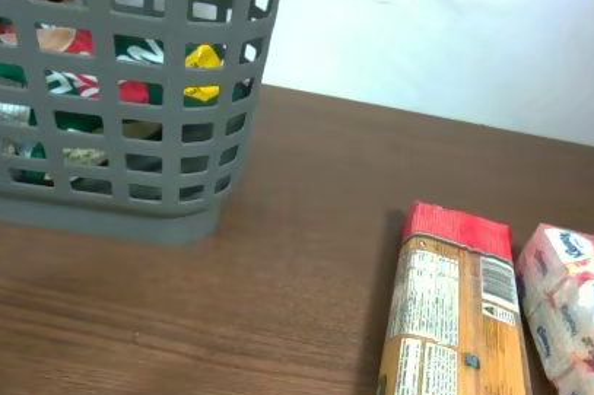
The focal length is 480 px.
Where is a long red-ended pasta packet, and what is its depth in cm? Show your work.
Location: (451, 394)
Edge pixels: (382, 360), (527, 383)
Size in pixels = √((527 − 382)² + (383 − 360)²) = 147 px
Real size ≈ 8.3 cm
Distance from the camera = focal length × real size / size in pixels = 480 × 8.3 / 147 = 27.1 cm
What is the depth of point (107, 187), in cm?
29.9
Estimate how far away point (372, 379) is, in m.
0.284
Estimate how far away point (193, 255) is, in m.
0.340
